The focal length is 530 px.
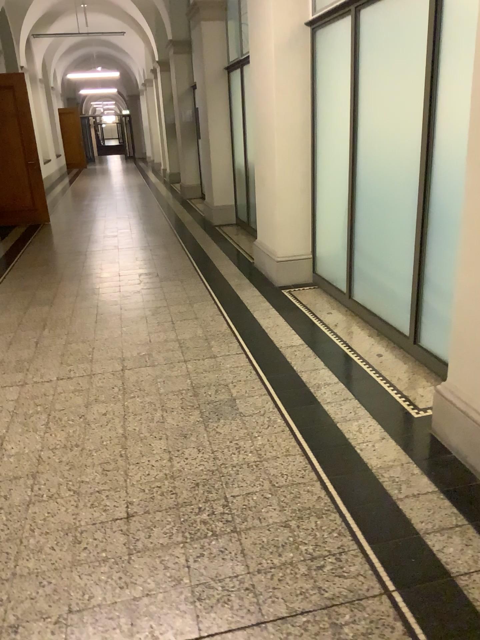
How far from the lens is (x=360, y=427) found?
264cm

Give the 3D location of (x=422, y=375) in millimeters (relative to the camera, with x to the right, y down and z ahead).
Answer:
(1055, 330, 3090)

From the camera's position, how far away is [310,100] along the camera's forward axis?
4.60 m

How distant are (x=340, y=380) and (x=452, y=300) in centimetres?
96

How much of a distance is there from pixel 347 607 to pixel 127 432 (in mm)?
1414

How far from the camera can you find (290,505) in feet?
7.02

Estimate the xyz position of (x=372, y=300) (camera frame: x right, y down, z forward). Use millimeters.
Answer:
(976, -134, 3947)

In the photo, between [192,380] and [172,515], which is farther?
[192,380]

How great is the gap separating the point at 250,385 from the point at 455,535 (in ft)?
4.81

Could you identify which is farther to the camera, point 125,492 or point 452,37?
point 452,37

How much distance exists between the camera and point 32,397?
314cm

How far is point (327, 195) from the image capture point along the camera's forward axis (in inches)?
185

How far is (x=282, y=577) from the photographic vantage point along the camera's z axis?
1.80 meters

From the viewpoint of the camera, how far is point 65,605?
174 centimetres

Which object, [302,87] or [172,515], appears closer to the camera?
[172,515]

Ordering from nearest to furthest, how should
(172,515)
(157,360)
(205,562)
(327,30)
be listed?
(205,562), (172,515), (157,360), (327,30)

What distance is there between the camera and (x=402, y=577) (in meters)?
1.76

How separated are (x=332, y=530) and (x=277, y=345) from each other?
179cm

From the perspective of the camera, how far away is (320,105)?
463 centimetres

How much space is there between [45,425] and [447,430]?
202cm

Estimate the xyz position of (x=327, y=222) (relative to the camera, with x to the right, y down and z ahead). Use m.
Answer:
(0.77, -0.86, 4.76)

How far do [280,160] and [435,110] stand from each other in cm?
200

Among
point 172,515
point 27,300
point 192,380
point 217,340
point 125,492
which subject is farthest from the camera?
point 27,300
